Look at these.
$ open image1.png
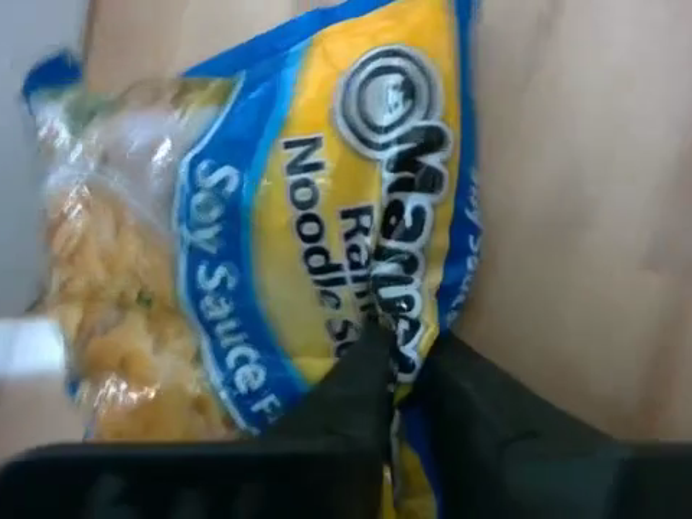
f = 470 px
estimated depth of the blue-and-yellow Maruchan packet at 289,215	3.9 inches
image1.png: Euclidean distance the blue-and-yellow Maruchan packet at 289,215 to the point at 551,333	2.4 inches
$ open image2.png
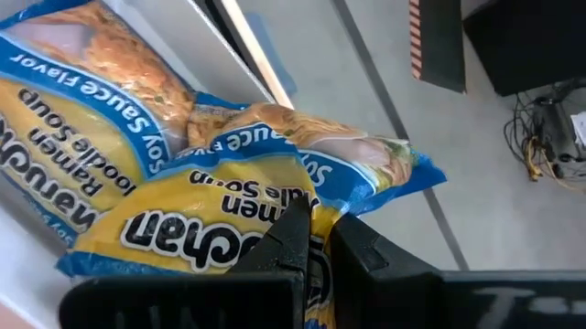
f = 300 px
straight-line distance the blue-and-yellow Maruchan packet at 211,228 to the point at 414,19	78.9 inches
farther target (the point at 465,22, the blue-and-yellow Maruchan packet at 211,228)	The point at 465,22
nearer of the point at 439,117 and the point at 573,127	The point at 439,117
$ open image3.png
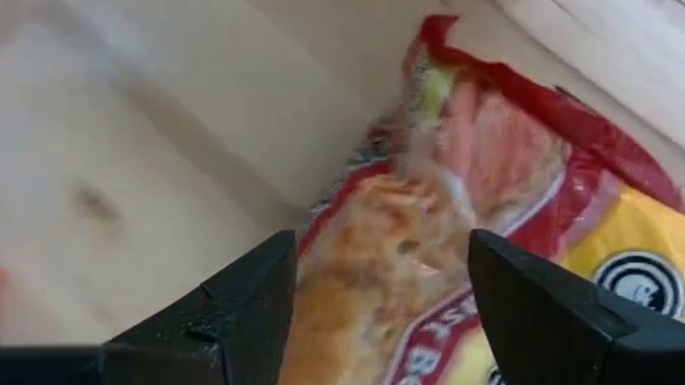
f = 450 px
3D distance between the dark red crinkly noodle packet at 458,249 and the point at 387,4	3.7 inches
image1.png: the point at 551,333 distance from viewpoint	3.8 inches
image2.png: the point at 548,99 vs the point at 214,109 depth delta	84.8 inches
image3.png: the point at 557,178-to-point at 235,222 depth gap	1.6 inches
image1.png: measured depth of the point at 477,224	3.7 inches
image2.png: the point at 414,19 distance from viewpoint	68.8 inches
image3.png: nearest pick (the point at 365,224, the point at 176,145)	The point at 365,224
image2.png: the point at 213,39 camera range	6.2 inches
